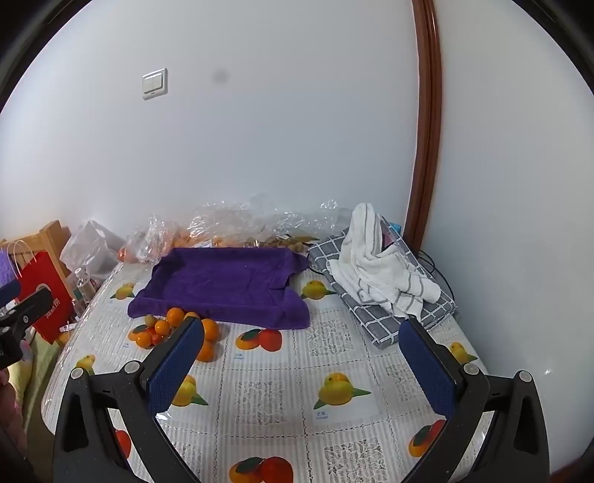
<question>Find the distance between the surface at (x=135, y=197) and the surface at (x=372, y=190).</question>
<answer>0.766 m.</answer>
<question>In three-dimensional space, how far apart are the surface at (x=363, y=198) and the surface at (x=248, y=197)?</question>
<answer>0.336 m.</answer>
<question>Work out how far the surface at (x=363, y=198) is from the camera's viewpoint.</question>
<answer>0.658 m.</answer>
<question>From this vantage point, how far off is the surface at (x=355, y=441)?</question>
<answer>0.224 m.</answer>
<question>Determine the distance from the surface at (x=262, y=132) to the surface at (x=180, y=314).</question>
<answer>0.484 m.</answer>
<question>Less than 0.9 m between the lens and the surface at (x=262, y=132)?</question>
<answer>Yes.</answer>
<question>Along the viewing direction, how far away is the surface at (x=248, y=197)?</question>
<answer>0.591 m.</answer>
